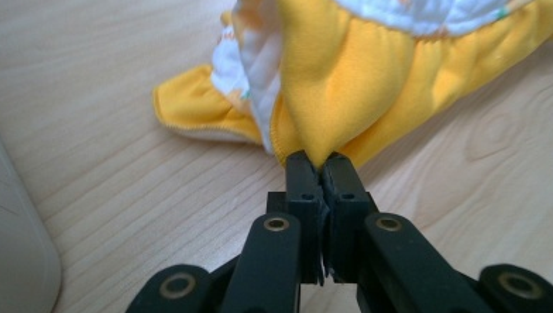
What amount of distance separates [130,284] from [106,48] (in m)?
0.147

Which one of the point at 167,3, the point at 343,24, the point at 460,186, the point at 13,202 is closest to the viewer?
the point at 343,24

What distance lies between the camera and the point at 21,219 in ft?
0.405

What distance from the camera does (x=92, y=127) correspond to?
0.167 m

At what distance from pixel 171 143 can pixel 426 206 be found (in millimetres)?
136

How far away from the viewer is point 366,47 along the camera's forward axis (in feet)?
0.342

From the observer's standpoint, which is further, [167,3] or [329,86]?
[167,3]

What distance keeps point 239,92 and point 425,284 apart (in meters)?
0.132

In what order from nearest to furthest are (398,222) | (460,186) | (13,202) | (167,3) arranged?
(398,222), (13,202), (460,186), (167,3)

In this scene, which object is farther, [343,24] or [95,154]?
[95,154]

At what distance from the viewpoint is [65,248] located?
0.137m

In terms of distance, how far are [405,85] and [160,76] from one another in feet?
0.457

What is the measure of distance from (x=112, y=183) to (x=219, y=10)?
0.456 ft

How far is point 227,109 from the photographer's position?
0.164 m

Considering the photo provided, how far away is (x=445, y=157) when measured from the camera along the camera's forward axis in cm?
16.4

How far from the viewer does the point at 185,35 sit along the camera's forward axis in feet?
0.666

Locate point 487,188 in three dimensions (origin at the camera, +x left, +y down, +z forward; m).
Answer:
(-0.110, 0.017, 0.156)

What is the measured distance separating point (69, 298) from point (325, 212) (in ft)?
0.383

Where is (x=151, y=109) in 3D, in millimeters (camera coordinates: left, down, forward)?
(71, -27, 174)

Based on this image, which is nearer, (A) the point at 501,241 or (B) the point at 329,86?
(B) the point at 329,86

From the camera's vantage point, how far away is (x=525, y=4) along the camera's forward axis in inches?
5.71

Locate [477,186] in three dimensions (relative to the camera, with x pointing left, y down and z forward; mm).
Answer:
(-105, 16, 156)

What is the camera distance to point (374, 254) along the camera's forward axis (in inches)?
2.57
